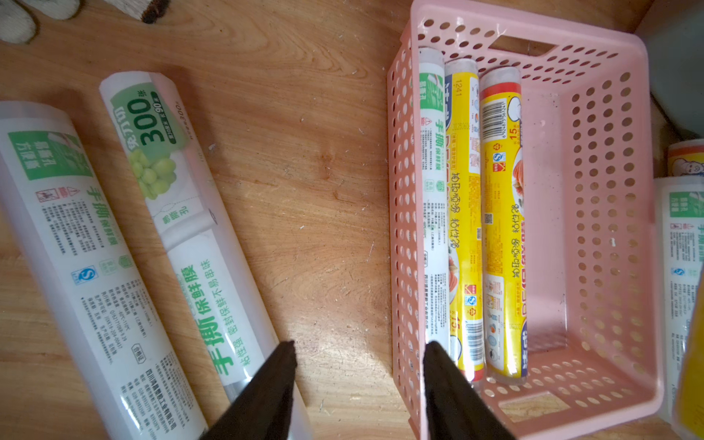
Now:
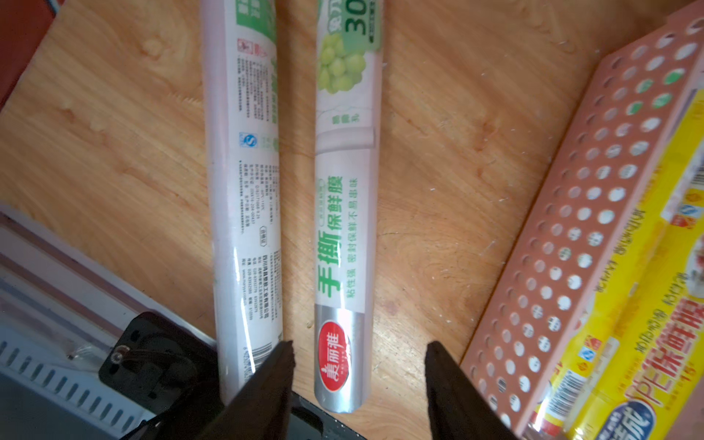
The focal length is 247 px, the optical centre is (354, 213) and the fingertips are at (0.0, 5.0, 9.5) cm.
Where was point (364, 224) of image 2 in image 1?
[234, 294]
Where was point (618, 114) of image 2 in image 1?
[401, 115]
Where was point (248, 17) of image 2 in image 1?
[42, 168]
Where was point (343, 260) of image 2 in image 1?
[225, 335]
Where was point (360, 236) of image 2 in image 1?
[234, 306]
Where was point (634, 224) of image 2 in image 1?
[456, 185]
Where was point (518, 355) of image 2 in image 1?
[411, 333]
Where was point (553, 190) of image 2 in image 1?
[393, 185]
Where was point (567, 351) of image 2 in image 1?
[458, 305]
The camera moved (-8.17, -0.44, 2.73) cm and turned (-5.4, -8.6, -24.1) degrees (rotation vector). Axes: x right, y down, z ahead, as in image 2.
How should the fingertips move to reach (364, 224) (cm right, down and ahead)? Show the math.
Same point in image 1: (234, 294)
Lens distortion: small
Without the rotation = (234, 294) rotated by (5.4, 8.6, 24.1) degrees = (262, 221)
Parallax in x = 262 − 364 = -102 px
Pixels from centre = 262 − 354 = -92 px
Depth = (focal length × move right − pixels from centre × move ahead) / parallax = (247 × (-8.17) − (-92) × 2.73) / (-102) = (-2017.99 − (-251.16)) / (-102) = -1766.83 / (-102) = 17.3 cm
Right of the camera = (x − centre x) × depth / focal length = (364 − 354) × 17.3 / 247 = 0.7 cm
Down from the camera = (y − centre y) × depth / focal length = (224 − 213) × 17.3 / 247 = 0.8 cm
Offset = (right, down, depth) − fingertips = (0.7, 0.8, 17.3) − (0.0, 5.0, 9.5) = (0.7, -4.2, 7.8) cm
If I closed now, would that point be between the fingertips? no
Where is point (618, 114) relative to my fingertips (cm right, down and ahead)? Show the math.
Same point in image 1: (401, 115)
Lens distortion: small
Without the rotation = (401, 115) rotated by (5.4, 8.6, 24.1) degrees = (488, 120)
Parallax in x = 488 − 618 = -130 px
Pixels from centre = 488 − 354 = 134 px
Depth = (focal length × move right − pixels from centre × move ahead) / parallax = (247 × (-8.17) − 134 × 2.73) / (-130) = (-2017.99 − 365.82) / (-130) = -2383.81 / (-130) = 18.3 cm
Right of the camera ≈ 19.7 cm
Down from the camera ≈ -7.0 cm
Offset = (right, down, depth) − fingertips = (19.7, -7.0, 18.3) − (0.0, 5.0, 9.5) = (19.7, -12.0, 8.8) cm
If I closed now, would that point be between the fingertips? no
